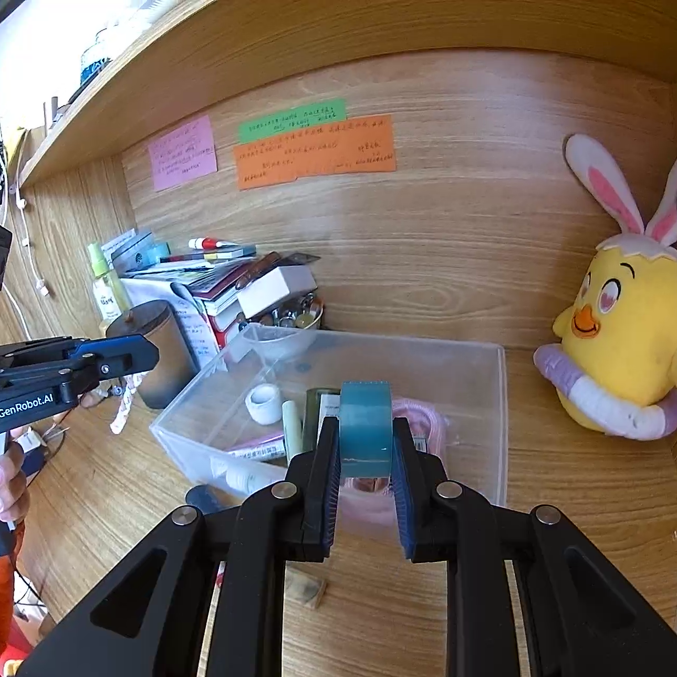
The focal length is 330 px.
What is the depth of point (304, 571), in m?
0.190
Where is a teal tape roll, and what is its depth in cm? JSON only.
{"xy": [365, 428], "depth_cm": 11.0}
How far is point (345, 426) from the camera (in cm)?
11.1
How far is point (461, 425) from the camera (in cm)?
28.7
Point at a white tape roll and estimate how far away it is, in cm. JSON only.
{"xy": [264, 402], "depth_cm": 30.2}
